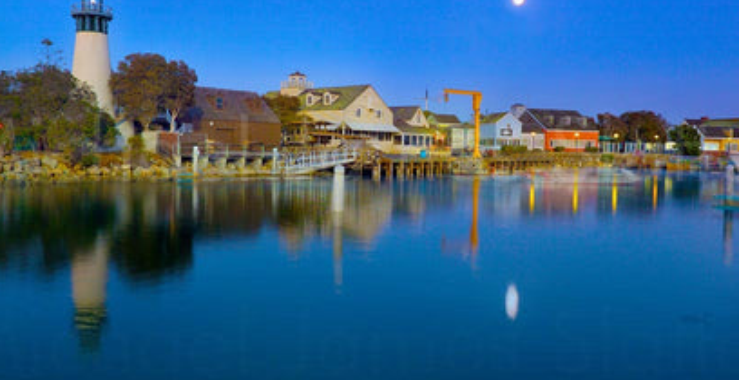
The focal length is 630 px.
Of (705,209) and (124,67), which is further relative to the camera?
(124,67)

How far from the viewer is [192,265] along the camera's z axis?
19101mm

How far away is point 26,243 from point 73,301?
8488mm

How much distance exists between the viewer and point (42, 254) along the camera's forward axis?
19.9 m

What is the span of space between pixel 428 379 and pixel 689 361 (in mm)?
4961

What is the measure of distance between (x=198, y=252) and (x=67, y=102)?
31643 mm

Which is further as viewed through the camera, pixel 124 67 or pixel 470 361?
pixel 124 67

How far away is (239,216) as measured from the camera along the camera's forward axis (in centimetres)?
2954

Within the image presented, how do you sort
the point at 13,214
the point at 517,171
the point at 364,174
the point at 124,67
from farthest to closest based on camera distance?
the point at 517,171
the point at 364,174
the point at 124,67
the point at 13,214

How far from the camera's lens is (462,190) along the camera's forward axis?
155 ft

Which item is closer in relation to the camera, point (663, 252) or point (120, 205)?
point (663, 252)

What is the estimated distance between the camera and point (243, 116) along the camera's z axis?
57.6 meters

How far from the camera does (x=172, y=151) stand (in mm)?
50433

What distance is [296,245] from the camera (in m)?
22.7

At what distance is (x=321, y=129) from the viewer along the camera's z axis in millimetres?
64429

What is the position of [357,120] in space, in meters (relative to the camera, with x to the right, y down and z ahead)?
(-1.24, -7.22, 64.83)

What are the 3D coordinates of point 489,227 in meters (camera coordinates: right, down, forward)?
(5.42, 1.65, 28.87)

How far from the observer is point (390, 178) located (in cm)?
5644

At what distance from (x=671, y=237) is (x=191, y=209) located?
22.1m

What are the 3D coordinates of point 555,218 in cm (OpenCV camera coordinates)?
(949, 141, 3288)

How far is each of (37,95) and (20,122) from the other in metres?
3.16

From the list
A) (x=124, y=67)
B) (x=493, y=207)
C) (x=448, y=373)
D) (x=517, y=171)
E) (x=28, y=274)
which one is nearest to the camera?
(x=448, y=373)

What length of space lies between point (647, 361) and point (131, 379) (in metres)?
8.98
